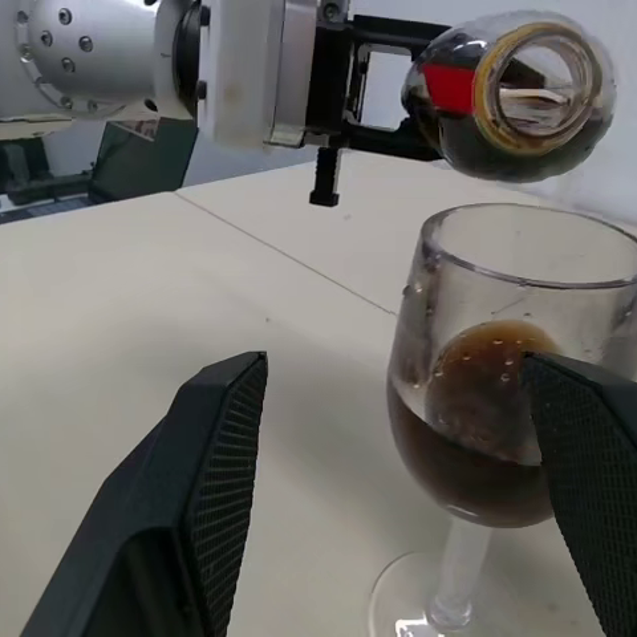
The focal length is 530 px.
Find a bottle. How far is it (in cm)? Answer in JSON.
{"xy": [496, 92], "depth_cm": 13.6}
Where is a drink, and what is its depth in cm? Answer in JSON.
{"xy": [470, 450], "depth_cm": 13.9}
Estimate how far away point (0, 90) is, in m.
0.21
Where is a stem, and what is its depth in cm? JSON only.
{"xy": [449, 609], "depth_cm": 20.9}
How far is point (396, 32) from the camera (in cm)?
17.4
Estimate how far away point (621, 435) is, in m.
0.07
